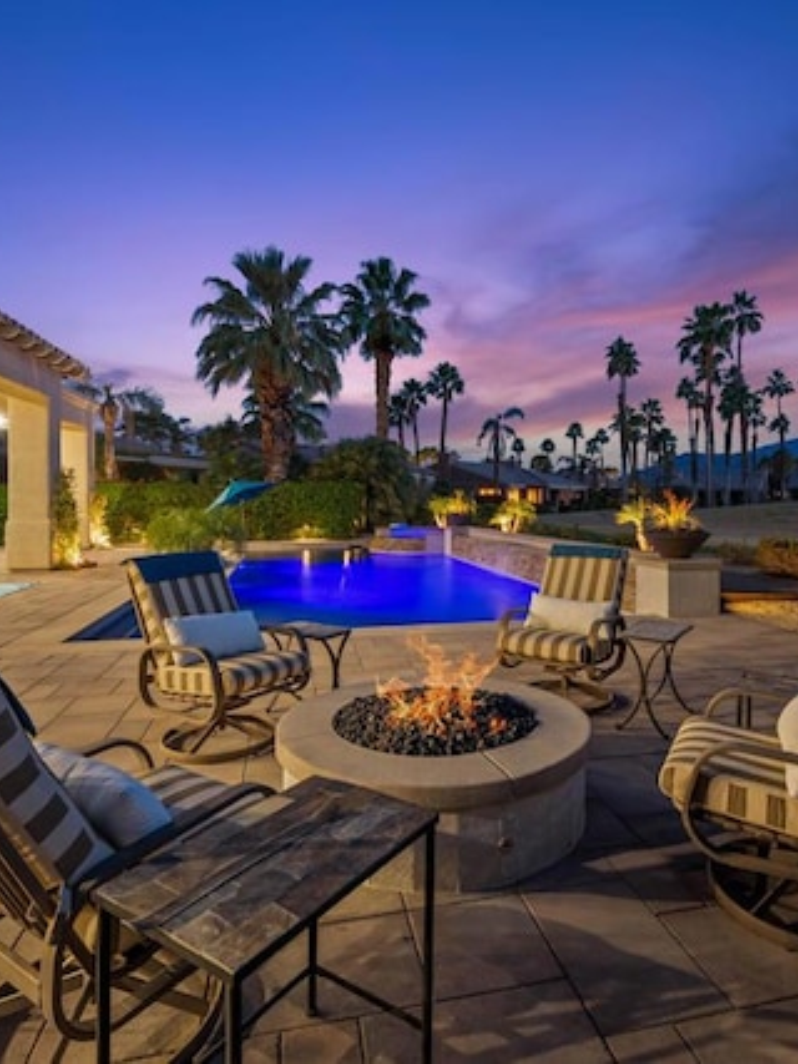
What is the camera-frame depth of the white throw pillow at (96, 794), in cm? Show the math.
Edges: (39, 741), (127, 847)
Real size across the view ~ 38.4 cm
Apparent size = sqrt((127 - 39)**2 + (847 - 741)**2) = 138 px
Focal length ~ 640 px
Distance from the camera = focal length * real size / apparent size = 640 * 38.4 / 138 = 178.1 cm
